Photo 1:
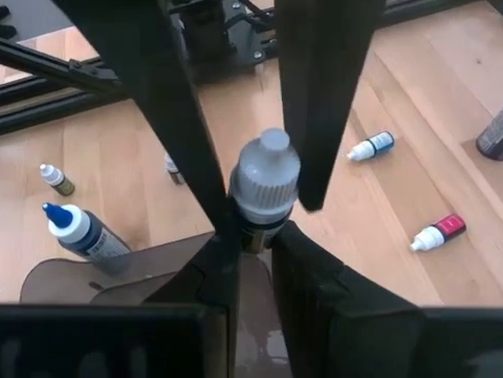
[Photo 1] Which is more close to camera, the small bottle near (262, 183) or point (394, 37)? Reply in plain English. The small bottle near (262, 183) is nearer the lens.
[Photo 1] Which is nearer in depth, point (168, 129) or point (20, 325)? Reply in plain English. That's point (20, 325).
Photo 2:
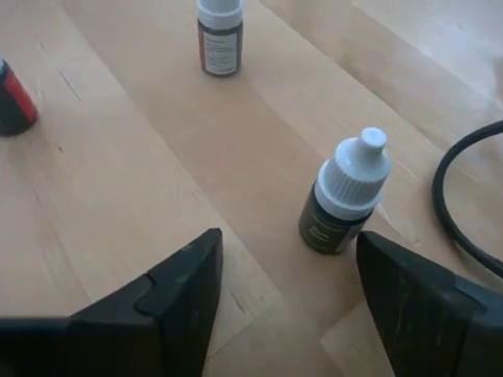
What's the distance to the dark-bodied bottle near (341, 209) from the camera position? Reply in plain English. 84mm or so.
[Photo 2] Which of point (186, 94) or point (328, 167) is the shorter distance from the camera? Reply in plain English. Should be point (328, 167).
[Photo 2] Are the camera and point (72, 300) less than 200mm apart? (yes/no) Yes
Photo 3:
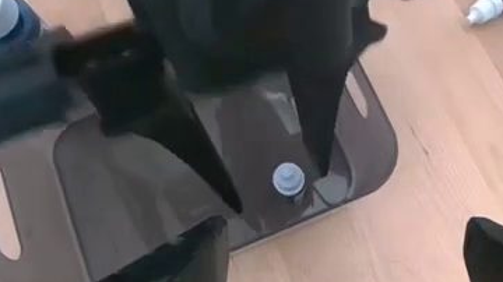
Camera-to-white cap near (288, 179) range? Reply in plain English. About 252mm from the camera.
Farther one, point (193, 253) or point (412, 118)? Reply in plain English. Point (412, 118) is further.
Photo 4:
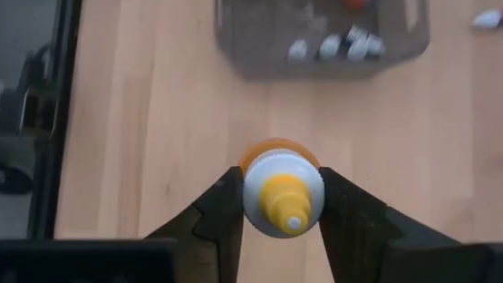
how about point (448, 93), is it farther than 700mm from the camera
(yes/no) No
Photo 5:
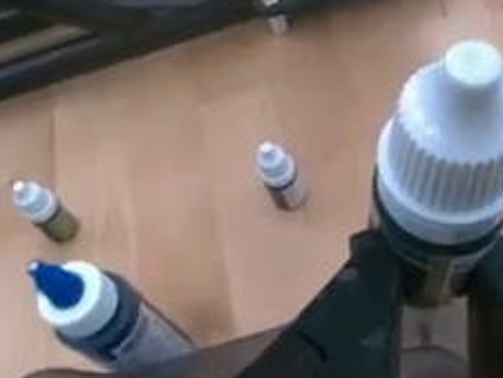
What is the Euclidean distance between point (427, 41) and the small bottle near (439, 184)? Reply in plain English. It's about 368mm.
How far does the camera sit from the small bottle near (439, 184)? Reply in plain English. That's 81mm.
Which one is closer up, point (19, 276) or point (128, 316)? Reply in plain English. The nearer one is point (128, 316).
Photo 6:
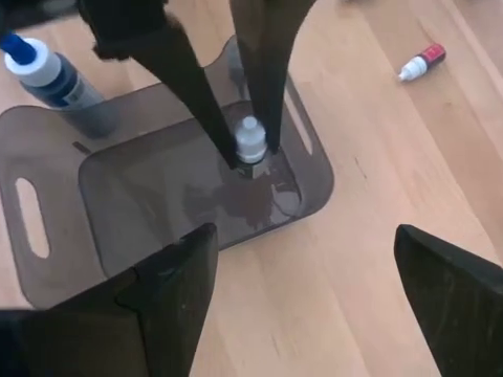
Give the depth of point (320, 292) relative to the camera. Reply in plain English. 270mm, roughly.
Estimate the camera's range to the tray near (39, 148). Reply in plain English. Roughly 254mm.
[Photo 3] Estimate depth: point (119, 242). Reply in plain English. Estimated at 292mm.
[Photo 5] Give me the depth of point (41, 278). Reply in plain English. Roughly 287mm.
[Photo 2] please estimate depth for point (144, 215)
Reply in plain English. That's 112mm.
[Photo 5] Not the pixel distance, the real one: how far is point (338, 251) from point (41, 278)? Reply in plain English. Approximately 154mm.
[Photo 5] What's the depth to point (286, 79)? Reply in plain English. It's roughly 448mm from the lens.
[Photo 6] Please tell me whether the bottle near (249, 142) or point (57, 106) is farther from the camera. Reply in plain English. It would be point (57, 106).
